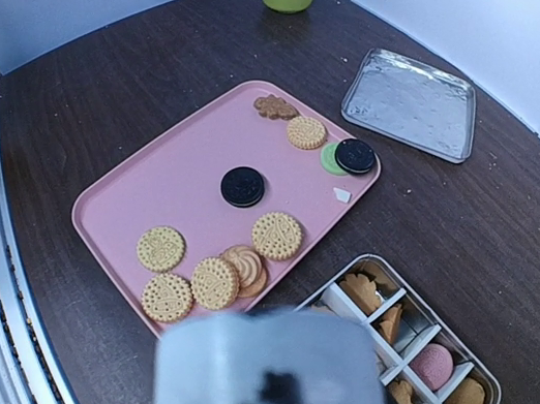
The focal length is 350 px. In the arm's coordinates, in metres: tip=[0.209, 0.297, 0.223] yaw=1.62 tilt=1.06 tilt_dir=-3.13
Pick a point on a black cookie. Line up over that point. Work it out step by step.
Black cookie: pixel (242, 184)
Spot straight below the gripper: (271, 395)
Gap right in the image ≈ -0.032 m
Gap up in the image ≈ 0.207 m
Image right, in the arm's axes = (cos(yaw), sin(yaw)) = (cos(1.62), sin(1.62)) = (-0.049, 0.999)
Image up, in the arm's axes = (-sin(yaw), cos(yaw)) = (-0.999, -0.049)
Move = gap right * image right + gap up * image up = -0.032 * (-0.049, 0.999) + 0.207 * (-0.999, -0.049) = (-0.205, -0.042) m
Goal = tip + move = (0.209, 0.297) + (-0.205, -0.042) = (0.004, 0.255) m
Length of the move = sqrt((-0.205)^2 + (-0.042)^2) = 0.209 m
Lined up to begin with (within 0.02 m)? 0.209 >= 0.02, so no
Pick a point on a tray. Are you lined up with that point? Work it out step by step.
Tray: pixel (167, 184)
Spot straight below the gripper: (271, 395)
Gap right in the image ≈ -0.117 m
Gap up in the image ≈ 0.212 m
Image right, in the arm's axes = (cos(yaw), sin(yaw)) = (cos(1.62), sin(1.62)) = (-0.049, 0.999)
Image up, in the arm's axes = (-sin(yaw), cos(yaw)) = (-0.999, -0.049)
Move = gap right * image right + gap up * image up = -0.117 * (-0.049, 0.999) + 0.212 * (-0.999, -0.049) = (-0.206, -0.127) m
Goal = tip + move = (0.209, 0.297) + (-0.206, -0.127) = (0.003, 0.170) m
Length of the move = sqrt((-0.206)^2 + (-0.127)^2) = 0.242 m
Lined up (within 0.02 m)? 0.242 >= 0.02, so no
